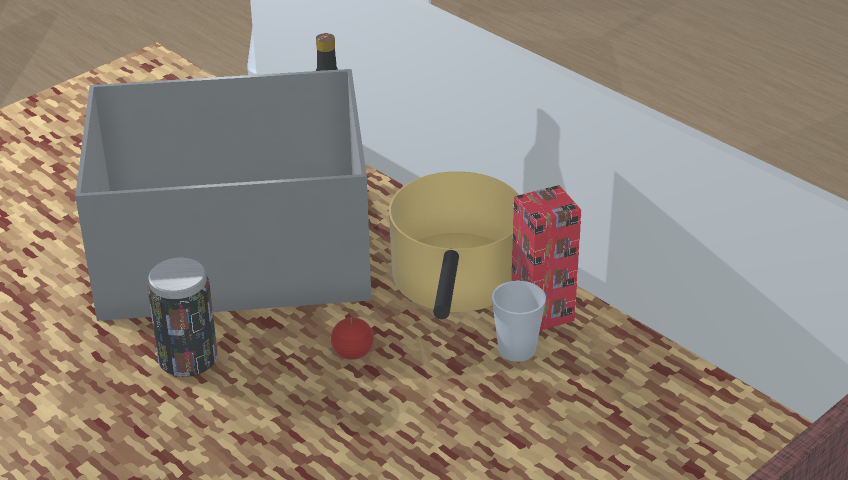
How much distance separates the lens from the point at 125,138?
239.9 centimetres

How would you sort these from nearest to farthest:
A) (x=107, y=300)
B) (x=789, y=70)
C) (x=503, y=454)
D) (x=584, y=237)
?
(x=503, y=454) < (x=107, y=300) < (x=584, y=237) < (x=789, y=70)

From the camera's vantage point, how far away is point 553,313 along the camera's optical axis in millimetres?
2198

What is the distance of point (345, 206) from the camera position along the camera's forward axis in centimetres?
216.3

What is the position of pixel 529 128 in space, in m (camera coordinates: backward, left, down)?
(-2.588, -0.177, -0.188)

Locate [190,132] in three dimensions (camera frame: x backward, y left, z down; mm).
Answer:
(-2406, 365, -168)

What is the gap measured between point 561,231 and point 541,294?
9.2 centimetres

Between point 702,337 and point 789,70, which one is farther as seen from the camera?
point 789,70

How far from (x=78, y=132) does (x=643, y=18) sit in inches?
97.85

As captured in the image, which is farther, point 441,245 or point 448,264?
point 441,245

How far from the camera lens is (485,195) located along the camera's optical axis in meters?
2.342

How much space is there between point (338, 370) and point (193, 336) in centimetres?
20.7

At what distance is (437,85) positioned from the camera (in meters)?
2.721

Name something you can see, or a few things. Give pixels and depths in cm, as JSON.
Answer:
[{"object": "box", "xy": [548, 249], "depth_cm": 212.4}, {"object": "cup", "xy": [518, 318], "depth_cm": 209.4}]

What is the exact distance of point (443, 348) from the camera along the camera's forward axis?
7.145 feet

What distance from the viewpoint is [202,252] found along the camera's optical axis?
85.94 inches

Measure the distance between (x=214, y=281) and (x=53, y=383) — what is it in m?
0.267

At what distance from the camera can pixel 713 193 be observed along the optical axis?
2338mm
